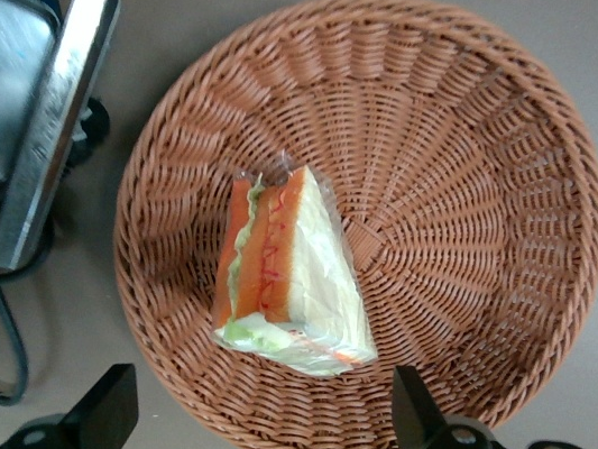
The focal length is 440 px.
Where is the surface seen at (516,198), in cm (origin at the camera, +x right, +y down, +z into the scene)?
(14.6, -1.8, 29.0)

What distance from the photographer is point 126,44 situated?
281 millimetres

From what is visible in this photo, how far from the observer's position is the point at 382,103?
0.281m

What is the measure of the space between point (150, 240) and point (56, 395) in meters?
0.164

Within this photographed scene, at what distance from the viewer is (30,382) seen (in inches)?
12.64

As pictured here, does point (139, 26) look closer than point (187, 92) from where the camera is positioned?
No

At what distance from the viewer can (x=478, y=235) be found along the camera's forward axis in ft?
0.969

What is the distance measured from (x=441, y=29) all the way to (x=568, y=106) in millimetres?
85

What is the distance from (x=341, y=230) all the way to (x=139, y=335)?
139 millimetres

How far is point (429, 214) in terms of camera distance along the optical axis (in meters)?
0.291

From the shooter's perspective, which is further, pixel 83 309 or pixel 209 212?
pixel 83 309

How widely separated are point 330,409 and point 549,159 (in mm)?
218

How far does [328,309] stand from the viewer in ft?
0.710

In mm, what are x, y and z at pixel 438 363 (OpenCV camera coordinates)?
(102, 101, 314)

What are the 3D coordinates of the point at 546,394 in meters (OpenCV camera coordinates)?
(0.199, 0.137, 0.343)

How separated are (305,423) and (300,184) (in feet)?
0.551

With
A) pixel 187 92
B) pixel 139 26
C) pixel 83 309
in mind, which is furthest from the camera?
pixel 83 309

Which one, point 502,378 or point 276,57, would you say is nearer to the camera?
point 276,57

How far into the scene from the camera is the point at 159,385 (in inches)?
12.83

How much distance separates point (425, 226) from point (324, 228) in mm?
88

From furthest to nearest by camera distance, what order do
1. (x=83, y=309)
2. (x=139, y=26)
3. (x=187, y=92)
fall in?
(x=83, y=309), (x=139, y=26), (x=187, y=92)

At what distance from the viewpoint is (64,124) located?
0.702 ft

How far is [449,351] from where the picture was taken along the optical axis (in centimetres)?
31.5
